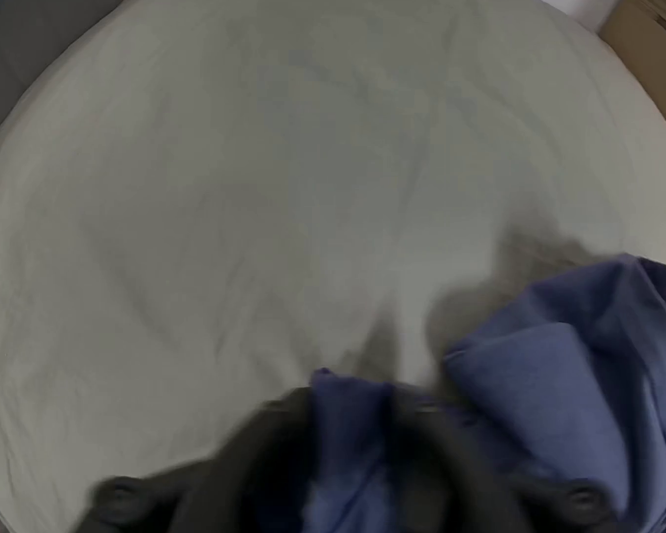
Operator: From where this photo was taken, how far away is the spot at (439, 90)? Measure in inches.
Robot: 6.6 in
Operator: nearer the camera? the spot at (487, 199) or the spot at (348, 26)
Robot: the spot at (487, 199)
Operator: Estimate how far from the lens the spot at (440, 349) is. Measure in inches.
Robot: 4.5 in
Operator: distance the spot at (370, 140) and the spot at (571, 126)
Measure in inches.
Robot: 7.7 in
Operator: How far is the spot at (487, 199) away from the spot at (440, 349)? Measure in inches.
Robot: 3.5 in
